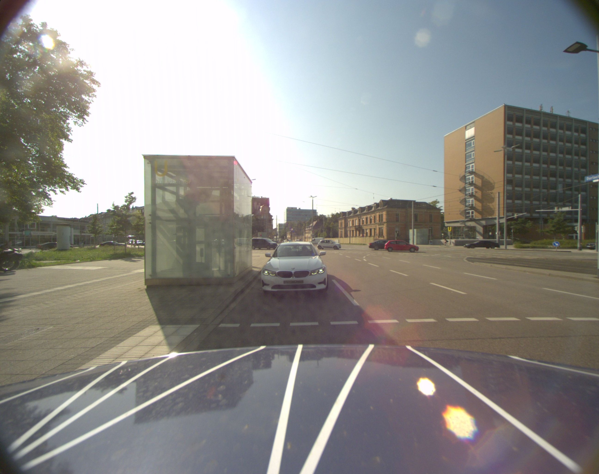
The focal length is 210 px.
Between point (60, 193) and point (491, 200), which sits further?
point (491, 200)

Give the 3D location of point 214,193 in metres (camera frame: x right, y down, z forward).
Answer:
(-2.73, -1.45, 6.66)

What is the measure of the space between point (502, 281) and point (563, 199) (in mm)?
92020

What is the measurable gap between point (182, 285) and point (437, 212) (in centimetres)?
7766

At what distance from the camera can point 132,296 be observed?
20.6 ft

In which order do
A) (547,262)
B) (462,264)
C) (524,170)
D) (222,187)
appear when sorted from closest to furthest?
1. (222,187)
2. (462,264)
3. (547,262)
4. (524,170)

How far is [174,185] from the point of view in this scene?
21.7ft

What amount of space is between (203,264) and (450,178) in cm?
8904

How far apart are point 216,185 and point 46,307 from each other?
17.6 ft

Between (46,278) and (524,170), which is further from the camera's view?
(524,170)

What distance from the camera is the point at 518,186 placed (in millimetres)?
59481

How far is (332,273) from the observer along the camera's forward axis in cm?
986

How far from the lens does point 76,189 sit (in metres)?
21.7

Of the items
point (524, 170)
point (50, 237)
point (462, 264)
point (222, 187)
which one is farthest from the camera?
point (524, 170)

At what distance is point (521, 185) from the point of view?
196 ft

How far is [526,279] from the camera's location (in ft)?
28.1

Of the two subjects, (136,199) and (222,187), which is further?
(136,199)

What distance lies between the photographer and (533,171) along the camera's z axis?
2387 inches

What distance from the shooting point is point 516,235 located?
58235mm

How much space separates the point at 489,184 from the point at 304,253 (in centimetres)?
7835

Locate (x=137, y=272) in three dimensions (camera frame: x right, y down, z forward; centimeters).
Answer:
(-827, 167, 1065)

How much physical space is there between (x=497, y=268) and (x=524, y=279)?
10.9 feet

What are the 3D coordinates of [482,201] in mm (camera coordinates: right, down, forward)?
(54448, -11183, 63085)
